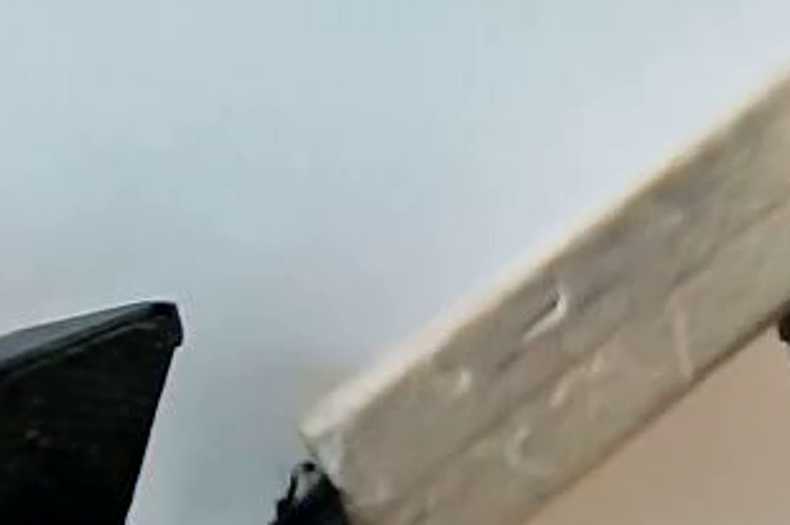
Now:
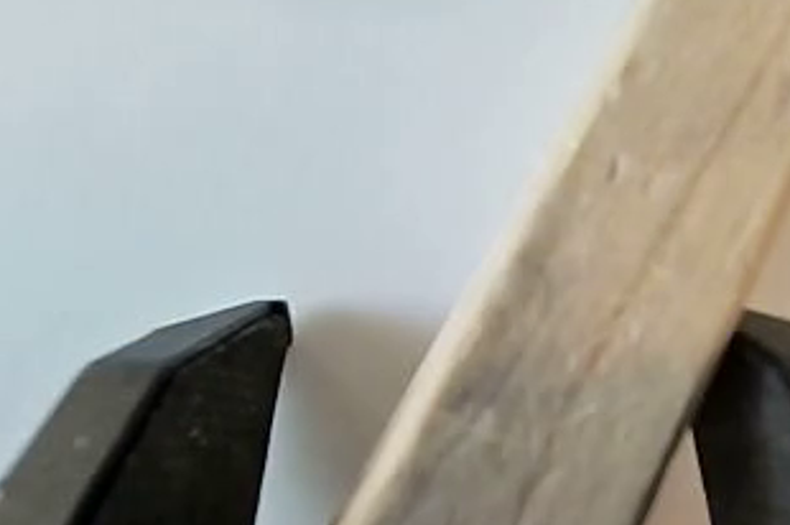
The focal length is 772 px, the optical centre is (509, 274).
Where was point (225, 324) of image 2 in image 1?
on the gripper
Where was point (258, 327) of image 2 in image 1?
on the gripper
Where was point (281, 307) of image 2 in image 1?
on the gripper
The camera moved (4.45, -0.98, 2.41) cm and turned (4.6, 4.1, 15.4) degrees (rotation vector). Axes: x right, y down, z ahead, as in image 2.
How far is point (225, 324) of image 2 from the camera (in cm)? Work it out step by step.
Same point in image 1: it moves with the camera, so can't triangulate
Depth ≈ 8.2 cm
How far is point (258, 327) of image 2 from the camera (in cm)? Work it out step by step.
Same point in image 1: it moves with the camera, so can't triangulate
Depth ≈ 8.6 cm
